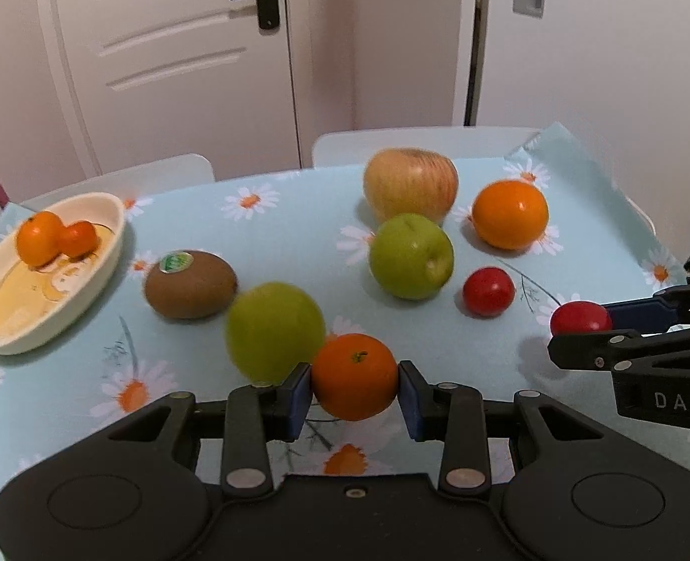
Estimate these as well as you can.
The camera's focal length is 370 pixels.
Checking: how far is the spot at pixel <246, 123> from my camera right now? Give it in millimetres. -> 1135 mm
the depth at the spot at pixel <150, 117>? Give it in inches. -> 41.1 in
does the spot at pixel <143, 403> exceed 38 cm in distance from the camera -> no
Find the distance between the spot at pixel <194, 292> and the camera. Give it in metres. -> 0.215 m
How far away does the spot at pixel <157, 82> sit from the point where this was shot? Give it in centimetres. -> 97.1 cm
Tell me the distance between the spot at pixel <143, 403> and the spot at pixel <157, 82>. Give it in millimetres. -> 1166 mm
